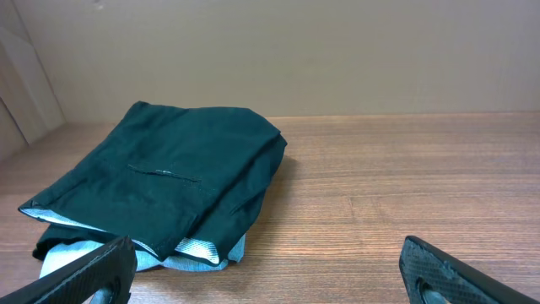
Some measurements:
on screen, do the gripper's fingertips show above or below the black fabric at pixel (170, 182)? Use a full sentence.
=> In the picture, the gripper's fingertips are below the black fabric at pixel (170, 182).
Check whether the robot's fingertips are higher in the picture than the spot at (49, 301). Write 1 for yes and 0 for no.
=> 1.
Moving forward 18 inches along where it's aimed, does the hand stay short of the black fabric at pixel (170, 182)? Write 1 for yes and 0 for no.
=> 0
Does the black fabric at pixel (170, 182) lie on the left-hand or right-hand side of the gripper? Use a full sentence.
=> From the hand's current position, the black fabric at pixel (170, 182) is to the left.
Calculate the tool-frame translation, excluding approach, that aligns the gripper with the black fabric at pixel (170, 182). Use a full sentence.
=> The gripper should go 4.5 inches to the left and 3.7 inches down.
